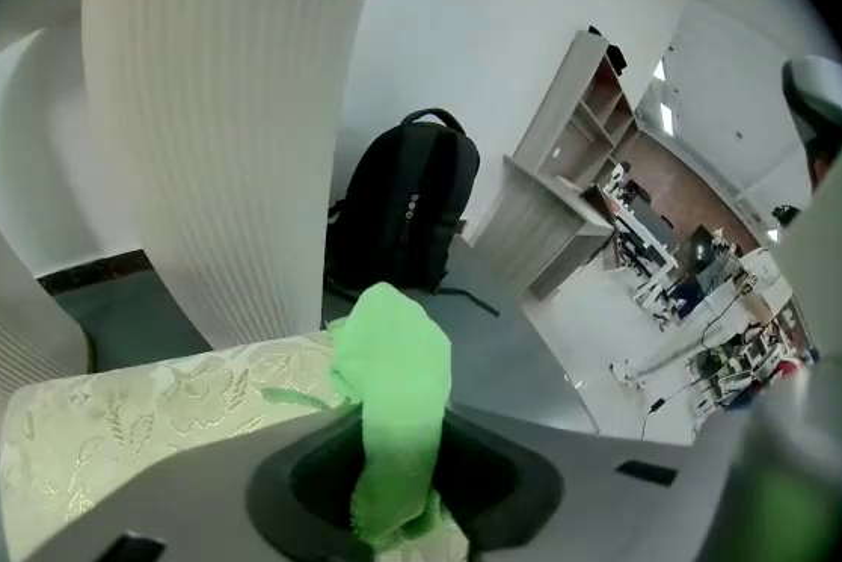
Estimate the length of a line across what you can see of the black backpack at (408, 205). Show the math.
Physical size: about 30.2 cm
Edge pixels: (345, 197), (461, 213)
Size in pixels = sqrt((461 - 345)^2 + (213 - 197)^2) = 117 px
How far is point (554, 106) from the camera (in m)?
0.598
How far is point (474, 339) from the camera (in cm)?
72.0
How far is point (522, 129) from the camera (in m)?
0.715
